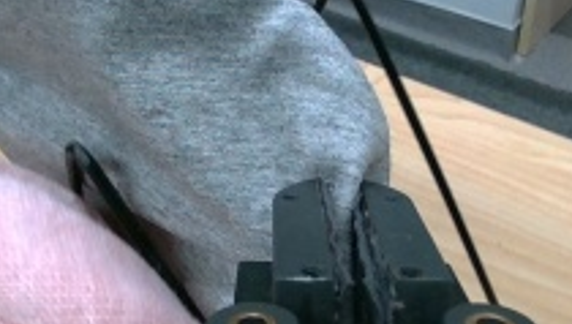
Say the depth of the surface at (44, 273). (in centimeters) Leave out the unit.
10.2
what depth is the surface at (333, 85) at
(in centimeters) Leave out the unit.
12.8
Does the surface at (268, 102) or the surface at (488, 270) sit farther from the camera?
surface at (488, 270)
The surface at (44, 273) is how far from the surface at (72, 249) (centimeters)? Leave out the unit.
0.7
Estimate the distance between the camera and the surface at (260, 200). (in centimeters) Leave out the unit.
12.7
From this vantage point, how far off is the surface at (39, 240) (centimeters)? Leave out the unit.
10.5
